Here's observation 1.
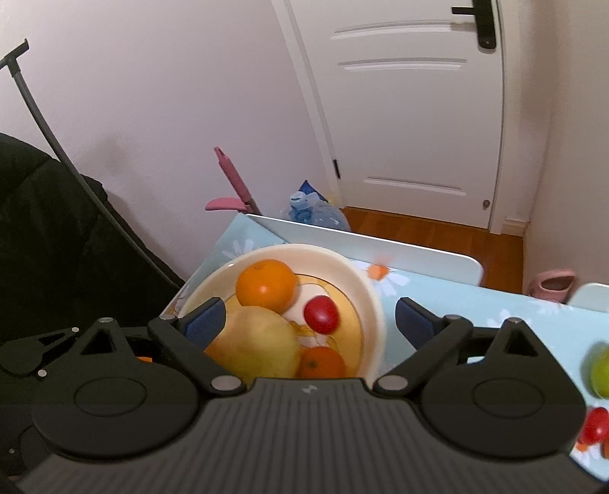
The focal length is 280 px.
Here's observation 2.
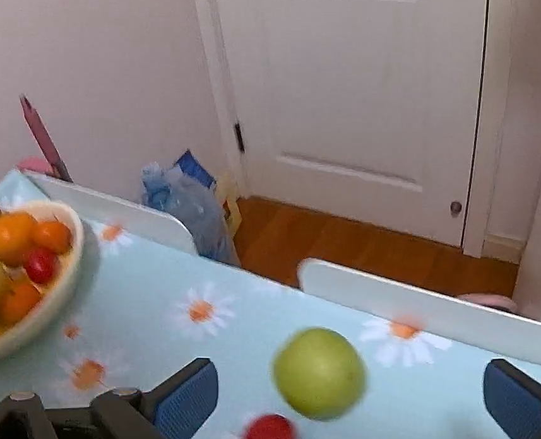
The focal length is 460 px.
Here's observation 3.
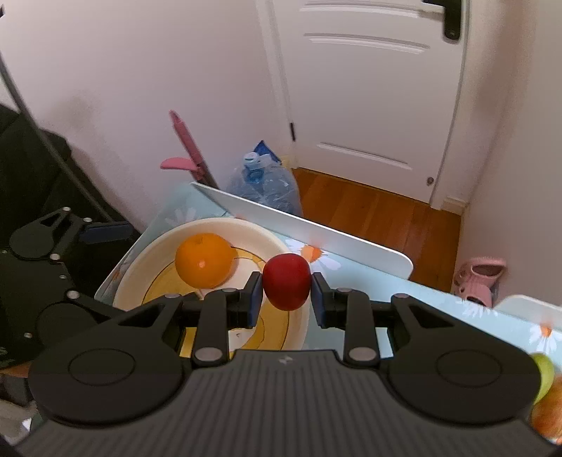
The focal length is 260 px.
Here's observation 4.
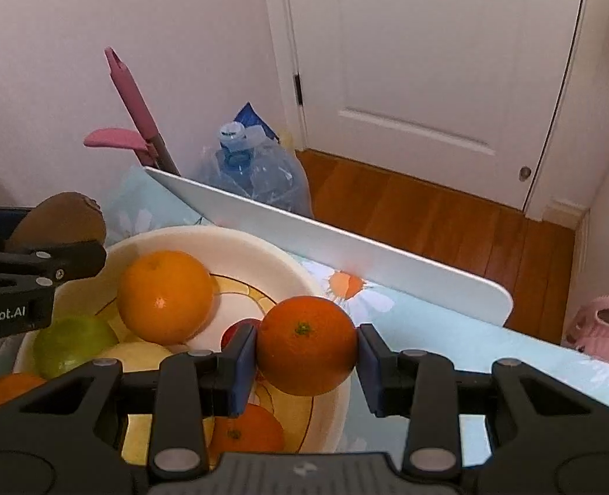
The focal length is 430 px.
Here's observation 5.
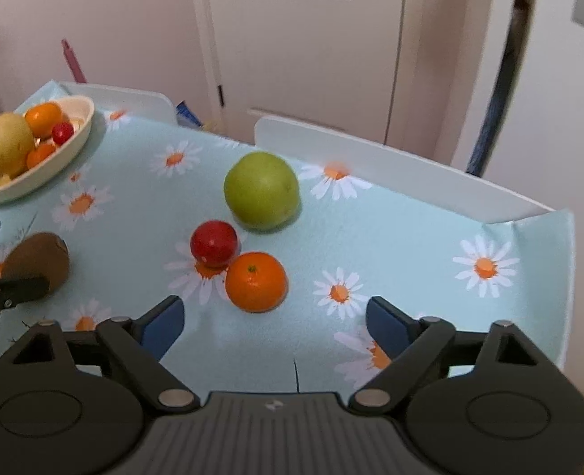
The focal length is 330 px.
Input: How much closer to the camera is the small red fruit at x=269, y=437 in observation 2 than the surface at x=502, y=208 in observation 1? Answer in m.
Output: 0.785
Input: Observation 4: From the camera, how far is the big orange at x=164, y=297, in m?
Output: 0.230
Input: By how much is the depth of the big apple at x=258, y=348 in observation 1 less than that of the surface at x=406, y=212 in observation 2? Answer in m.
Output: 1.217
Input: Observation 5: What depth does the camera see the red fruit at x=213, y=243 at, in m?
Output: 0.210
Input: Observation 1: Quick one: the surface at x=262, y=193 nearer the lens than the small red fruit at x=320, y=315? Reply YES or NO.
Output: NO
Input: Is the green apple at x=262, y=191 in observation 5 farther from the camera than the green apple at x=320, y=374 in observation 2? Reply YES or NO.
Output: NO
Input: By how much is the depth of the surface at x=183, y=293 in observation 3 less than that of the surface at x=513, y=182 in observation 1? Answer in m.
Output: 0.666
